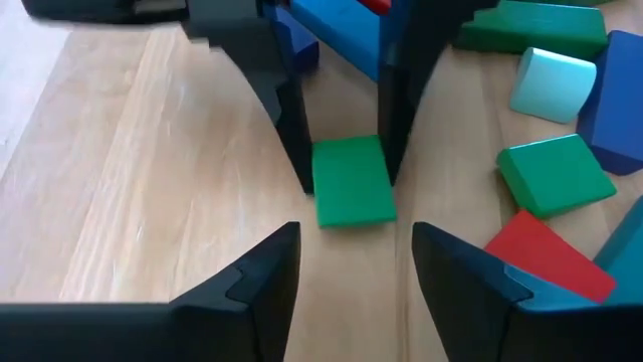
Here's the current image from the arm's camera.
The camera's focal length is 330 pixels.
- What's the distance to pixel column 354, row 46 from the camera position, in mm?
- It's roughly 169 millimetres from the lens.
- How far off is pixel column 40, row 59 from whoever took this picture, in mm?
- Close to 181 millimetres.
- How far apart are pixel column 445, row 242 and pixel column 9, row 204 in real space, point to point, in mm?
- approx 188 millimetres
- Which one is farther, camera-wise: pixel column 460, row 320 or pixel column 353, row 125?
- Probably pixel column 353, row 125.
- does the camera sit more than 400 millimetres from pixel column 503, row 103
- no
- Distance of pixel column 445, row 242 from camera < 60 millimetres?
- no
